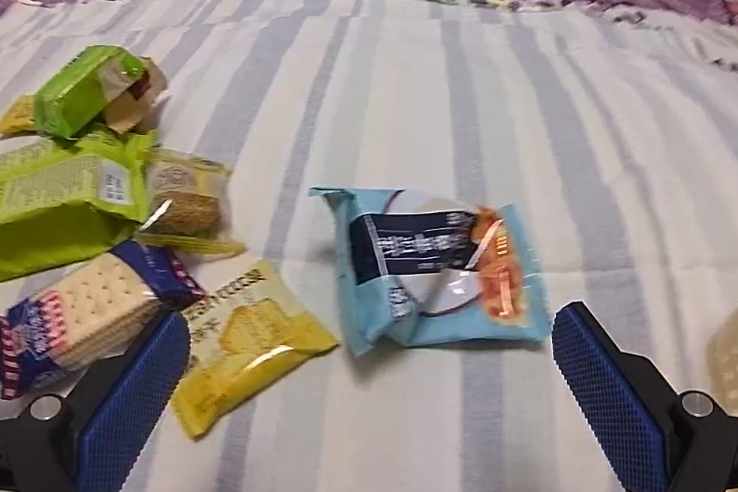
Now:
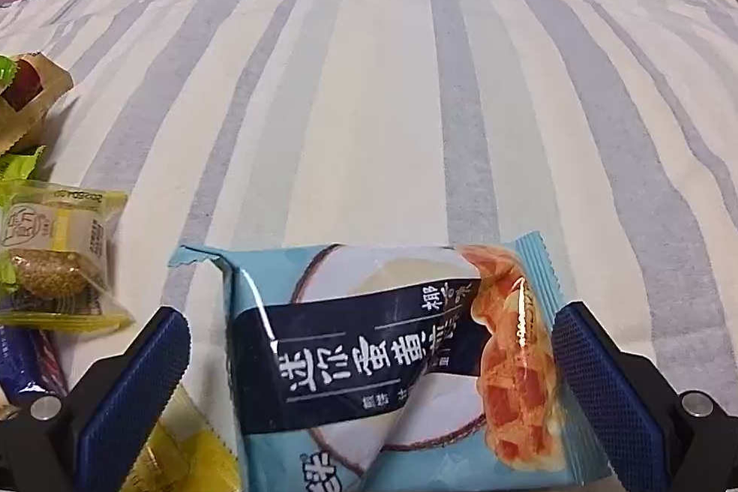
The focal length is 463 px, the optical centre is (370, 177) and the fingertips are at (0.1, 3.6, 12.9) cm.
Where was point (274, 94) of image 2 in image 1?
[336, 110]
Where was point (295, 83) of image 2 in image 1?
[349, 103]
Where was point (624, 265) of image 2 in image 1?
[567, 226]
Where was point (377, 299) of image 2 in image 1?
[426, 216]
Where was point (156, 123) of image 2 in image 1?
[247, 122]
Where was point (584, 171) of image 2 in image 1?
[544, 171]
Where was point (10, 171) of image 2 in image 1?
[131, 144]
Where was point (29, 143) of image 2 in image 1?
[144, 125]
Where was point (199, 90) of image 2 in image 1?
[277, 101]
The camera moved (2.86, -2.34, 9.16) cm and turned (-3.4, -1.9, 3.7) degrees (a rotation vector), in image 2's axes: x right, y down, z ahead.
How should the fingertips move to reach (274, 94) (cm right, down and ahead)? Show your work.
Match in image 1: (336, 110)
Lens distortion: small
Corrected for the turn = (336, 110) rotated by (3.4, 1.9, -3.7) degrees = (346, 84)
Shift in x = 346 - 274 = 72 px
Pixels from centre = 346 - 370 = -24 px
Depth = (focal length × move right - pixels from centre × move ahead) / shift = (463 × 2.86 - (-24) × 9.16) / 72 = (1324.18 - (-219.84)) / 72 = 1544.02 / 72 = 21.4 cm
Right of the camera ≈ -4.6 cm
Down from the camera ≈ -4.0 cm
From the fingertips = (right, down, depth) - fingertips = (-4.6, -4.0, 21.4) - (0.1, 3.6, 12.9) = (-4.7, -7.6, 8.5) cm
Would closing now pinch that exact spot? no
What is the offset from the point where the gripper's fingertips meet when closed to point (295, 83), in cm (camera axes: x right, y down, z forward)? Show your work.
Match in image 1: (349, 103)
Lens distortion: small
Corrected for the turn = (349, 103) rotated by (3.4, 1.9, -3.7) degrees = (359, 76)
Shift in x = 359 - 295 = 64 px
Pixels from centre = 359 - 370 = -11 px
Depth = (focal length × move right - pixels from centre × move ahead) / shift = (463 × 2.86 - (-11) × 9.16) / 64 = (1324.18 - (-100.76)) / 64 = 1424.94 / 64 = 22.3 cm
Right of the camera = (x - centre x) × depth / focal length = (295 - 370) × 22.3 / 463 = -3.6 cm
Down from the camera = (y - centre y) × depth / focal length = (83 - 177) × 22.3 / 463 = -4.5 cm
From the fingertips = (right, down, depth) - fingertips = (-3.6, -4.5, 22.3) - (0.1, 3.6, 12.9) = (-3.7, -8.1, 9.4) cm
Would closing now pinch that exact spot? no
